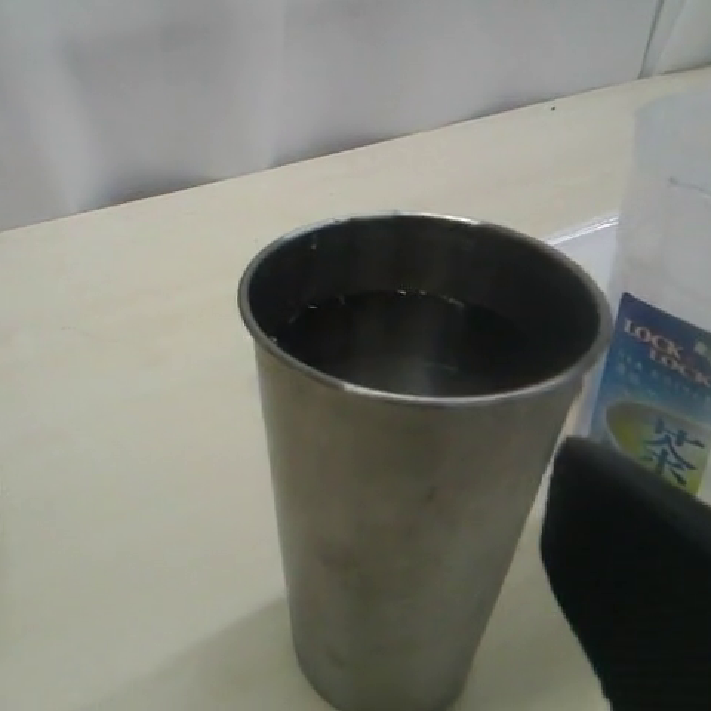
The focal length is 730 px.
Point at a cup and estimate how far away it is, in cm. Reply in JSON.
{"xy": [422, 445], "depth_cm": 15.2}
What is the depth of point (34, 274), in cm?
48.4
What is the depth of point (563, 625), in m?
0.259
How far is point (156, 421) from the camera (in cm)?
35.8
